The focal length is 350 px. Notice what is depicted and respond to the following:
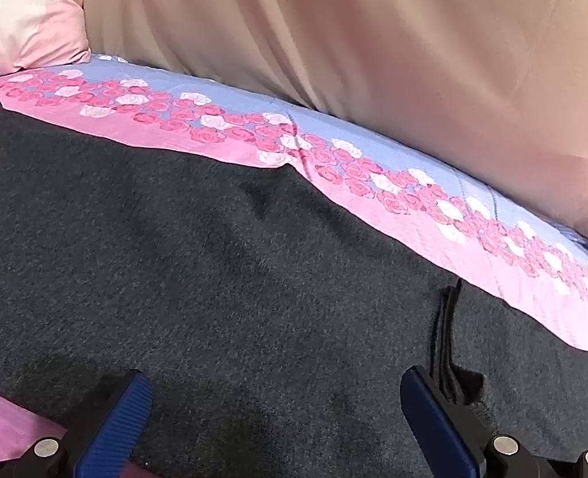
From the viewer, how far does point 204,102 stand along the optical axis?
0.398m

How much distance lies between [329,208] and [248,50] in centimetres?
32.3

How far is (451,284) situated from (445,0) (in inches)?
12.36

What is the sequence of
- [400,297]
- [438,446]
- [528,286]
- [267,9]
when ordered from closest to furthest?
[438,446] → [400,297] → [528,286] → [267,9]

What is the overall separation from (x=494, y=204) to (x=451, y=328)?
342mm

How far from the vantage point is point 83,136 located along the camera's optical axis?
8.52 inches

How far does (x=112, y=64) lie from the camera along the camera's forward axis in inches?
17.73

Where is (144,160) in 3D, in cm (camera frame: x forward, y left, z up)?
(21.7, 9.8, 5.4)

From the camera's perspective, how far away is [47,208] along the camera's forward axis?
0.522 feet

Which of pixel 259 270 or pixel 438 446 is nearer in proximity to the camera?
pixel 438 446

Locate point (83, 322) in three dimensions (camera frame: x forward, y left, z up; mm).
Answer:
(124, 86, -33)

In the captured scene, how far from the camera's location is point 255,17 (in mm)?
397

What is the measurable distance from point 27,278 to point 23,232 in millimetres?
32

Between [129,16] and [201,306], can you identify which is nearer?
[201,306]

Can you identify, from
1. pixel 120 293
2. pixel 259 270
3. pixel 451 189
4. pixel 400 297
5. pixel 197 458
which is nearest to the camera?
pixel 197 458

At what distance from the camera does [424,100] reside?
0.413 metres

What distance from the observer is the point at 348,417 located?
0.140 m

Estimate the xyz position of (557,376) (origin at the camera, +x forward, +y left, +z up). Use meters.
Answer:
(0.201, -0.205, -0.097)

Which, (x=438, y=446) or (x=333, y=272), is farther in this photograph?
(x=333, y=272)

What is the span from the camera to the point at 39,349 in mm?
105

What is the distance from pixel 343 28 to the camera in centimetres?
37.7

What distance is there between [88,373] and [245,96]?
0.431 m
